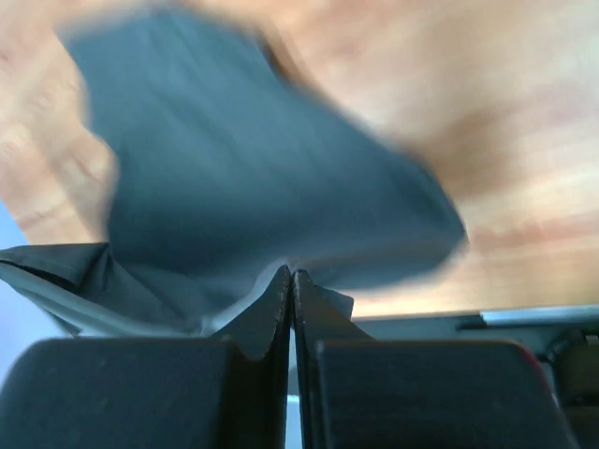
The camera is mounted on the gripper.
Point column 488, row 202 appears at a camera distance of 27.9 centimetres.
Point column 484, row 236 sits 29.1 centimetres from the camera.
The cloth at column 234, row 187 appears at a camera distance of 38.5 centimetres.
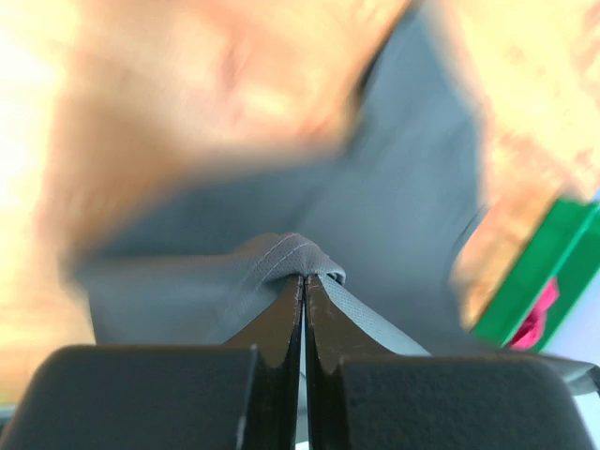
The hem at column 299, row 256 appears at a camera distance of 14.9 centimetres.
Point column 63, row 285 sits 24.9 centimetres from the camera.
Point column 537, row 28 appears at a camera distance of 40.2 centimetres.
